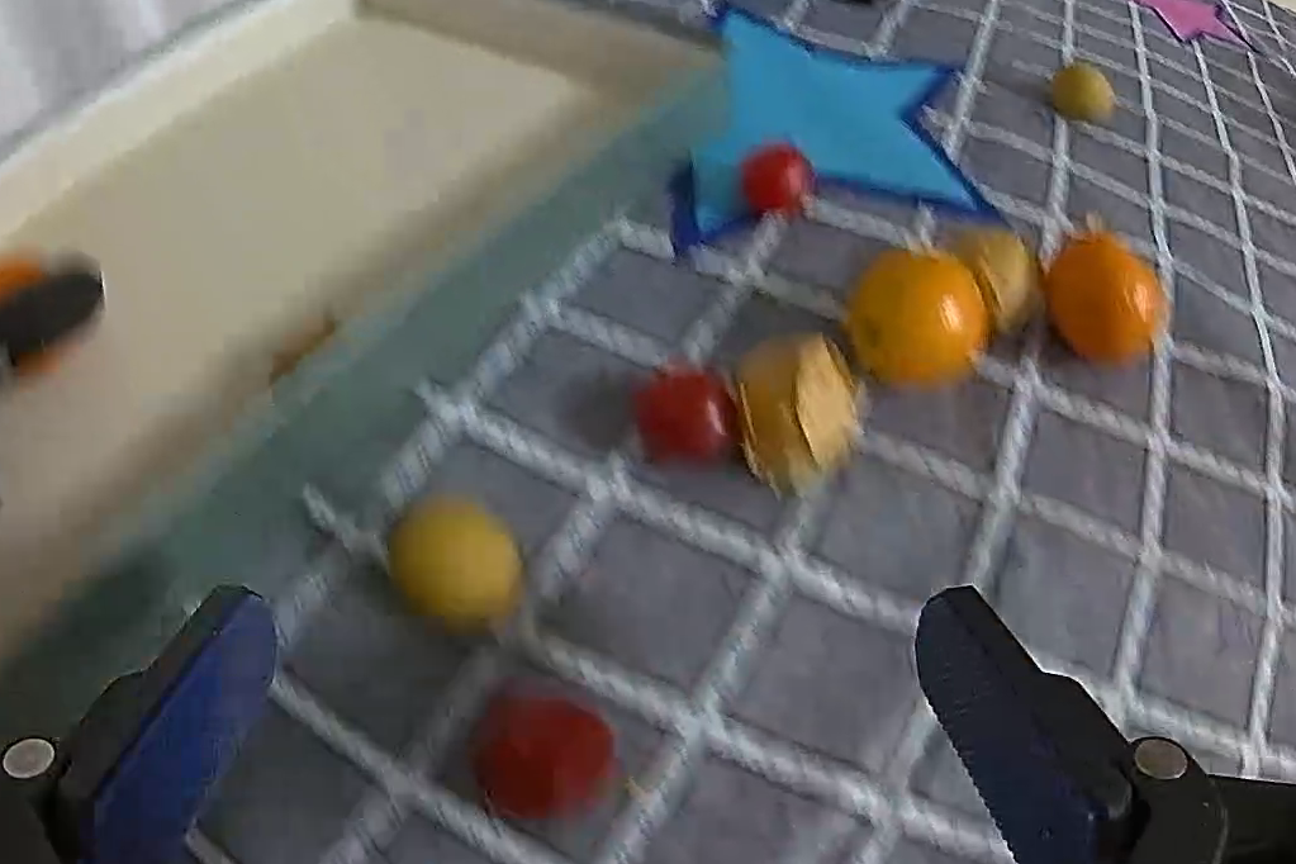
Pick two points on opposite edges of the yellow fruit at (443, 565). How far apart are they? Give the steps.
Physical size ≈ 2.8 cm
Endpoints: (384, 565), (525, 565)
Apparent size = 525 - 384 = 141 px
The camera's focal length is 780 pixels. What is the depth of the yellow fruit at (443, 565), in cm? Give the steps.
Distance = focal length · physical size / apparent size = 780 · 2.8 / 141 = 15.5 cm
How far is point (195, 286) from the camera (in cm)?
22.1
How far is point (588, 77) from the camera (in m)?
0.279
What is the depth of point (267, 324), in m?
0.209
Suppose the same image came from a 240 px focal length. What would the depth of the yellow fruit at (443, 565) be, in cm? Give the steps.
Distance = focal length · physical size / apparent size = 240 · 2.8 / 141 = 4.8 cm
